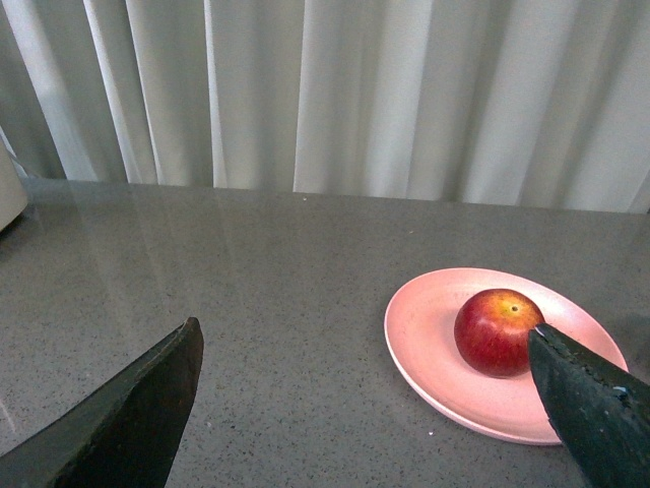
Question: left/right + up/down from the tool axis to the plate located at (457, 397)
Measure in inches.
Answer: right by 4.4 inches / down by 9.0 inches

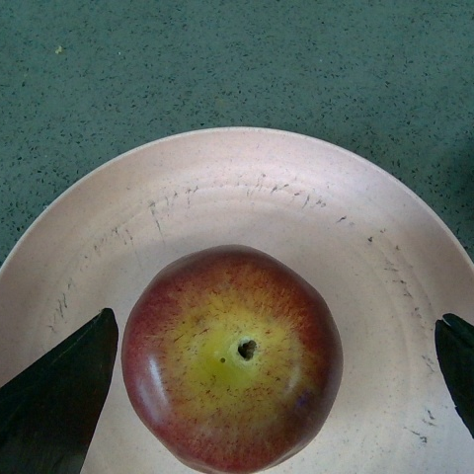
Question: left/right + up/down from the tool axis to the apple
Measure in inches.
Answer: left by 0.4 inches / down by 0.7 inches

